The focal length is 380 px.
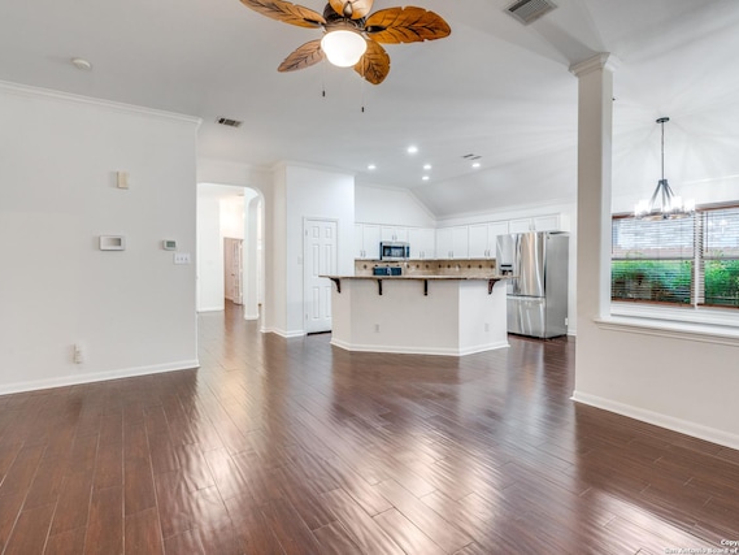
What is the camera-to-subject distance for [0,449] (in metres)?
2.46

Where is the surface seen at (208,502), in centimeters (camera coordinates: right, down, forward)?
(-83, 115, 191)

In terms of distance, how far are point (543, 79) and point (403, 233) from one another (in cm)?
514

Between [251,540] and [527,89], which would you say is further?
[527,89]

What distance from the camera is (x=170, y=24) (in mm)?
2685

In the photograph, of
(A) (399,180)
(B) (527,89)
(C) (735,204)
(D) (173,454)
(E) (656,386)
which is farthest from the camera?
(A) (399,180)

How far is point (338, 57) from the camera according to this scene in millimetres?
2176

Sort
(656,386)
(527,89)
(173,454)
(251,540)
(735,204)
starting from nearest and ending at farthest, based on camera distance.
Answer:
(251,540) < (173,454) < (656,386) < (527,89) < (735,204)

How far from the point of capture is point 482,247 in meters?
8.00

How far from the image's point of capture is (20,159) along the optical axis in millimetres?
3561

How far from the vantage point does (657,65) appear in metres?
3.40

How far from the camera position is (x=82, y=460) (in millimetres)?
2321

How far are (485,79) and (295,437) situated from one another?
11.6 ft

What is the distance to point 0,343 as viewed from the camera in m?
3.49

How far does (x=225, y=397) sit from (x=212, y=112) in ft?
10.2

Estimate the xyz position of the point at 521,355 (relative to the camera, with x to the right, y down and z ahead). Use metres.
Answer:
(2.03, 1.04, 5.11)

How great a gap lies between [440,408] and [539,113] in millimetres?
3530

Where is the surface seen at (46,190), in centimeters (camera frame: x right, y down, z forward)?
(-321, -86, 366)

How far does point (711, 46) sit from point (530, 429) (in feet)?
11.0

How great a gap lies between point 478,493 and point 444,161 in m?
5.48

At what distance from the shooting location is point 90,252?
3.87 metres

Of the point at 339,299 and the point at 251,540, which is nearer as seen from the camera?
the point at 251,540

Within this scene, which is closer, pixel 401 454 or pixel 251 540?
pixel 251 540
